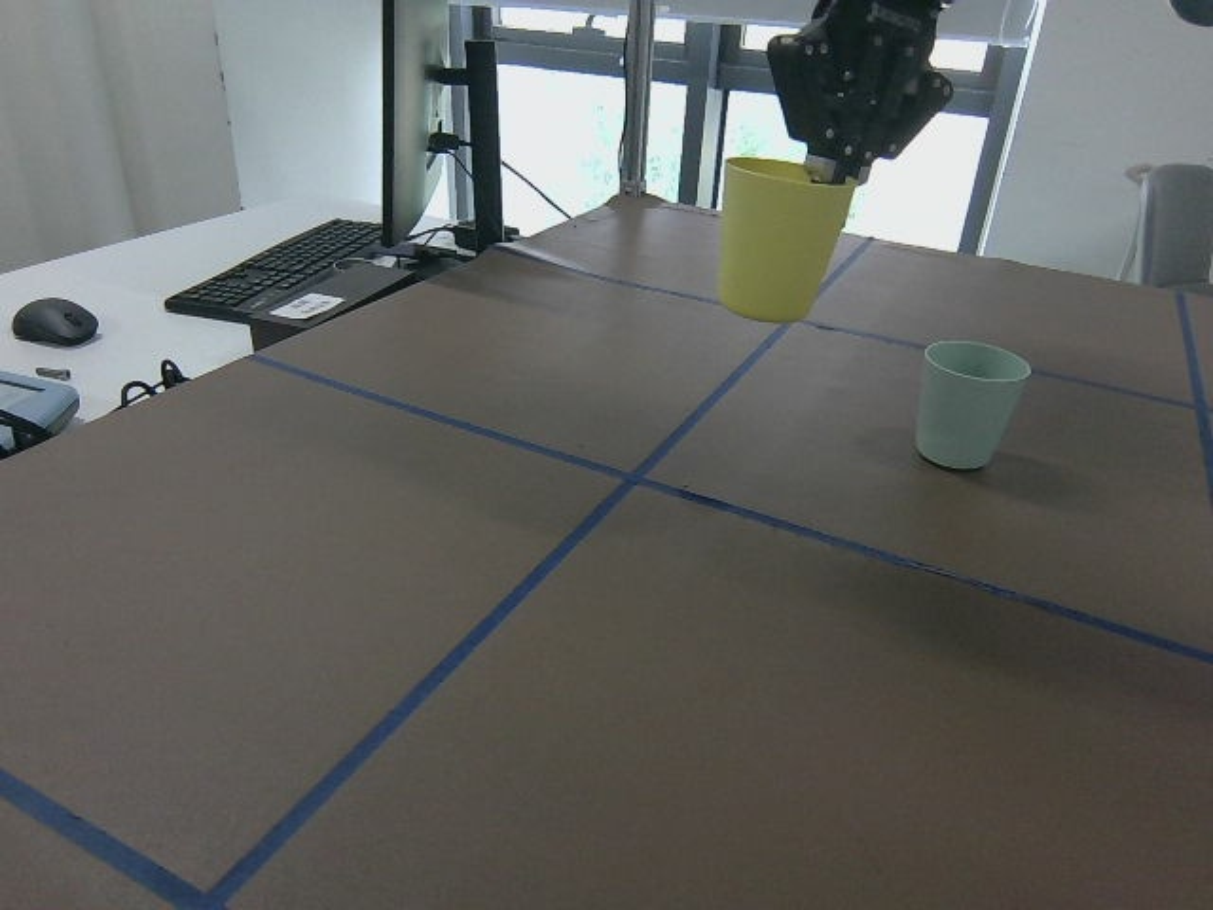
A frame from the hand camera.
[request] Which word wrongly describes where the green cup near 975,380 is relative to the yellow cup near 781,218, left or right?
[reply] left
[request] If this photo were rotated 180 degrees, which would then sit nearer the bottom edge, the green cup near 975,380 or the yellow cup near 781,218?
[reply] the yellow cup
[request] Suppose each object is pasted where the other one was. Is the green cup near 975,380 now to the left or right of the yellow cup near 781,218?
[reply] left
